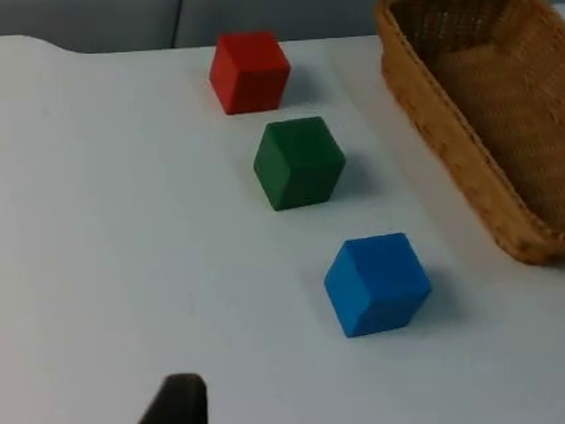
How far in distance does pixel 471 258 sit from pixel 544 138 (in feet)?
0.60

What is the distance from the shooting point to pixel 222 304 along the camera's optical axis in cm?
56.7

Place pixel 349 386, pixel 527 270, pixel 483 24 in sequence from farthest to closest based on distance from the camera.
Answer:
pixel 483 24 > pixel 527 270 > pixel 349 386

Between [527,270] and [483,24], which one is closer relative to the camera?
[527,270]

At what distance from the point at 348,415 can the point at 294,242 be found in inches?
5.61

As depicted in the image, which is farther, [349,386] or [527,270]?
[527,270]

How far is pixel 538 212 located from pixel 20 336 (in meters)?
0.44

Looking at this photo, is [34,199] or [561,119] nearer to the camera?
[34,199]

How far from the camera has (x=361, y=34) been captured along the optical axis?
89.9 cm

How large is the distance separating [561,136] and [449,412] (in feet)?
1.10

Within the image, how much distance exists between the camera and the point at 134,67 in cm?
70.3

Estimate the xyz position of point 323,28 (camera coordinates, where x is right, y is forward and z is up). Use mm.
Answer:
(44, 867, 199)

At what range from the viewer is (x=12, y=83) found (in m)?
0.66

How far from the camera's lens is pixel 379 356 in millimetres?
571

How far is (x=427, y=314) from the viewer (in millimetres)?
606

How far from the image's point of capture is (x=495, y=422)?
0.56 metres

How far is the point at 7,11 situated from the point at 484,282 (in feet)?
1.58

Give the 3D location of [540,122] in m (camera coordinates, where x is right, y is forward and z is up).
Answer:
(0.246, 0.781, 0.086)

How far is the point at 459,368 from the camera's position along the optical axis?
58.1 cm

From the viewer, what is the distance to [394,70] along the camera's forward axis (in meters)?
0.73

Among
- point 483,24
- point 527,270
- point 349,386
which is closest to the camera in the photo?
point 349,386

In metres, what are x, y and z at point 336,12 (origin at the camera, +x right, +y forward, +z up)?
(0.058, 0.856, 0.213)

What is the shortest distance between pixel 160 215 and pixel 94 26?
26.1 centimetres
